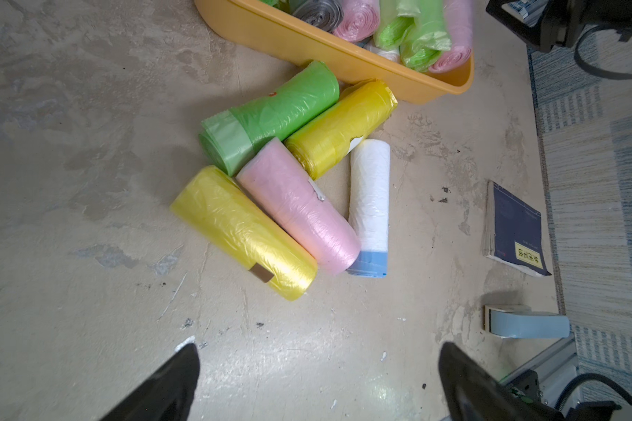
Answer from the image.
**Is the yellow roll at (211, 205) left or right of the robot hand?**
Left

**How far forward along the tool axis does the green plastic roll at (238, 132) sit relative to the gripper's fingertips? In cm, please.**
15.1 centimetres

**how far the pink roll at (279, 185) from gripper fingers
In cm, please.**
14.2 centimetres

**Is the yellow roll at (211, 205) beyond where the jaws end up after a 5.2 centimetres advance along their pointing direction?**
Yes

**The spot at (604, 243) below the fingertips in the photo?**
No

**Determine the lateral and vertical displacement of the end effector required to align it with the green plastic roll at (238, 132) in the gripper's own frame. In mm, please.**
69 millimetres left / 52 millimetres up

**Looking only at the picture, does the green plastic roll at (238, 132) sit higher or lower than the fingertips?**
Higher

